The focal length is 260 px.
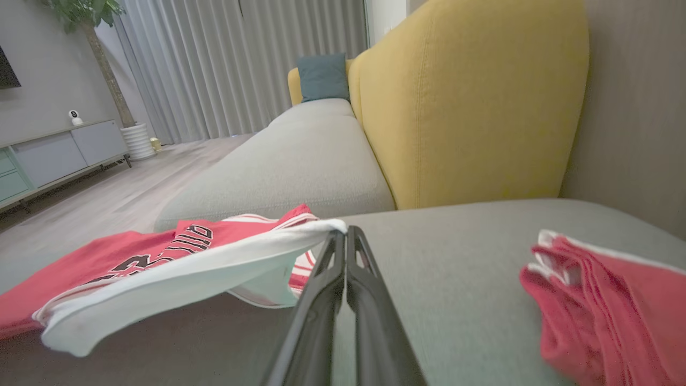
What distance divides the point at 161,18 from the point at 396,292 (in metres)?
4.19

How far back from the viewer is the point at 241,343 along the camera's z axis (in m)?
0.21

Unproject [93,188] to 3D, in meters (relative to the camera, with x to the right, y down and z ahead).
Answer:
(-2.110, -0.217, 2.163)

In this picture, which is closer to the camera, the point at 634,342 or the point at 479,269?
the point at 634,342

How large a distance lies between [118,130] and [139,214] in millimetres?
1688

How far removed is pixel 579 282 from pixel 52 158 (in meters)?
3.00

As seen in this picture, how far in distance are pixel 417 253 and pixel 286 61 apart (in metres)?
3.58

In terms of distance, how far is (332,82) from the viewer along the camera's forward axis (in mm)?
2475

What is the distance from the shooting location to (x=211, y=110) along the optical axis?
11.265ft

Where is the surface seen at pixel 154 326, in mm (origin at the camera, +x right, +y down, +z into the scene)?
(-172, 102, 236)

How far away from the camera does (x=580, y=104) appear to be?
0.42 m

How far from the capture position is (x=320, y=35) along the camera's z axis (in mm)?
3106

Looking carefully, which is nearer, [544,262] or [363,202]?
[544,262]

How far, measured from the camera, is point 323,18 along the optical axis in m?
3.04

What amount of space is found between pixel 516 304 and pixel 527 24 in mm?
398

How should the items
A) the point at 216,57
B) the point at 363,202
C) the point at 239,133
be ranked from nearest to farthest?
1. the point at 363,202
2. the point at 216,57
3. the point at 239,133

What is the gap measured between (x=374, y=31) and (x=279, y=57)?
1.23 metres

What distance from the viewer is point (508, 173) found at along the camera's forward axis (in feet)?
1.54

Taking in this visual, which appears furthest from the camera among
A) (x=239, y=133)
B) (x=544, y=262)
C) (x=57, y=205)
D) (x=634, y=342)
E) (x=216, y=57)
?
(x=239, y=133)

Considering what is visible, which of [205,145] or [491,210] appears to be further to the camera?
[205,145]

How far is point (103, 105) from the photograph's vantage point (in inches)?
108.80

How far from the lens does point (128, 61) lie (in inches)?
122.95

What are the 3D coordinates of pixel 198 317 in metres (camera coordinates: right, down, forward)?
(-0.133, 0.094, 0.240)
